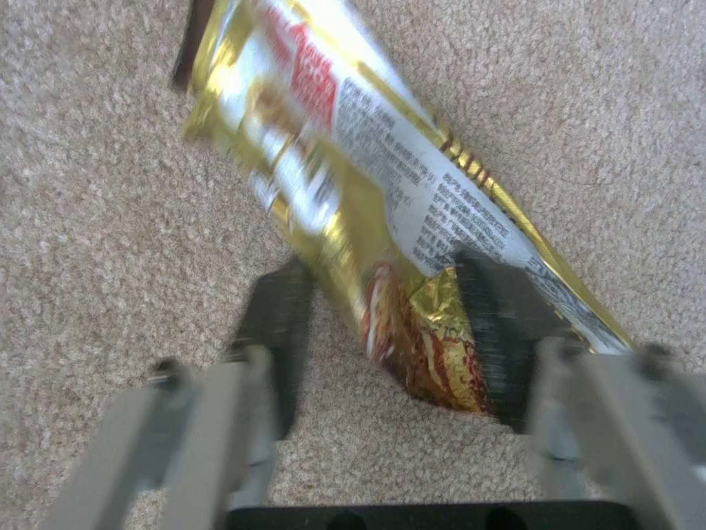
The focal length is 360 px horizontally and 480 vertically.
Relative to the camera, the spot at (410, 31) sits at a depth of 15.1 cm.
